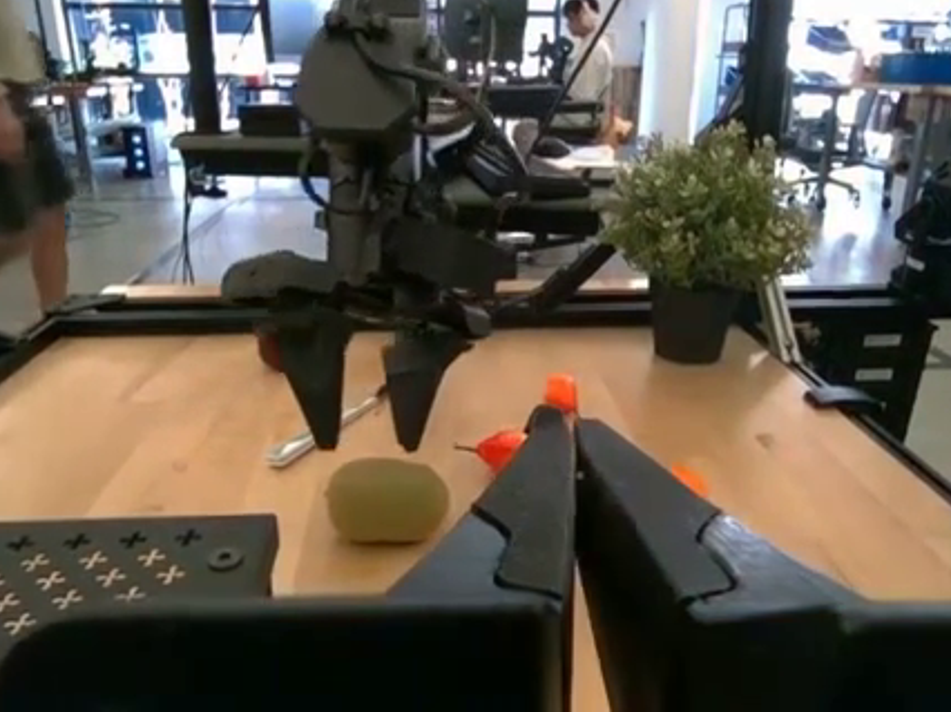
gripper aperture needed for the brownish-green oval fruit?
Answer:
The brownish-green oval fruit is approximately 1.9 in in width.
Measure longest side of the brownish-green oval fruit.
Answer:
The true length of the brownish-green oval fruit, not its pixel size, is 2.7 in.
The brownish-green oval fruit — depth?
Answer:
The brownish-green oval fruit sits 16.1 in from the camera.
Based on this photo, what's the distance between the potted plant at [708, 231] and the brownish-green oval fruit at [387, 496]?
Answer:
distance from the potted plant at [708, 231] to the brownish-green oval fruit at [387, 496] is roughly 13.9 in
